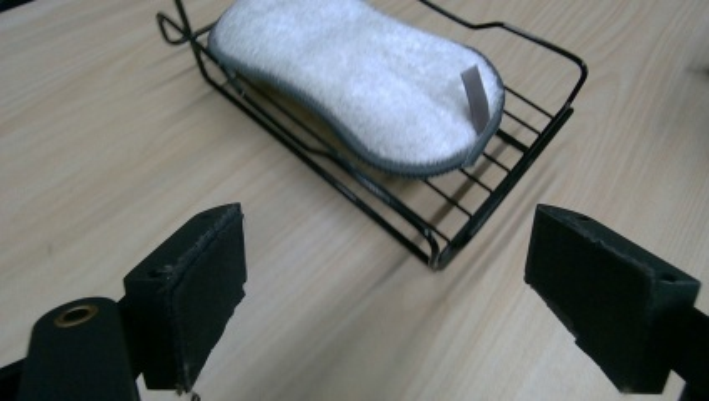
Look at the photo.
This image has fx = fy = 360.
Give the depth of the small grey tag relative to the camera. 16.9 centimeters
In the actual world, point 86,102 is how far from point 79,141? 3.2 centimeters
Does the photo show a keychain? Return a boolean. false
